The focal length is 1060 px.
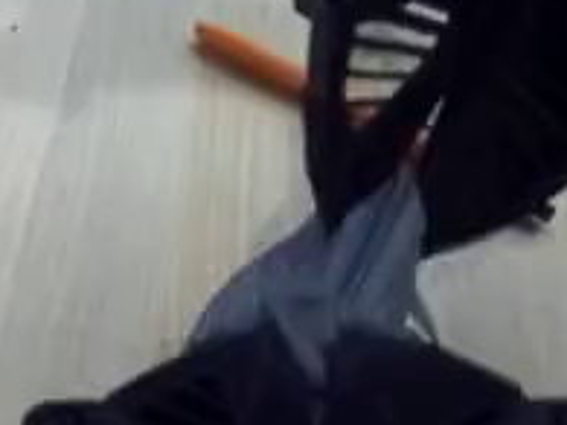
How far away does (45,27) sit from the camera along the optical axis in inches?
15.24

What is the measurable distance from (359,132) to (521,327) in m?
0.125

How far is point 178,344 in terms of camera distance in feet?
1.049

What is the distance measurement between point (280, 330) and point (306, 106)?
0.093 metres

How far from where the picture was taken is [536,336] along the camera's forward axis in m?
0.346

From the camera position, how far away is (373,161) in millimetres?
255

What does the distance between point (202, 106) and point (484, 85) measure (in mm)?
150

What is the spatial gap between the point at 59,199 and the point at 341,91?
0.433 feet

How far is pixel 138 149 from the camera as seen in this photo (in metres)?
0.362

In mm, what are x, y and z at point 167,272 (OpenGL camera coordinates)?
(-36, -19, -334)

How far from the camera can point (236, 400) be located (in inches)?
6.07

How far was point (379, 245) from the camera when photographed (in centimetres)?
24.2

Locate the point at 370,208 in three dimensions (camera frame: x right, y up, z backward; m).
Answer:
(0.021, 0.001, -0.251)

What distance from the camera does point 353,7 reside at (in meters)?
0.234

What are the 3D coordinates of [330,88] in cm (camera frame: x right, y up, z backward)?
(1.1, 2.8, -24.5)

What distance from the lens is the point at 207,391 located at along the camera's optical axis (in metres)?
0.157

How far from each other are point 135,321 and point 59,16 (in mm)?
130
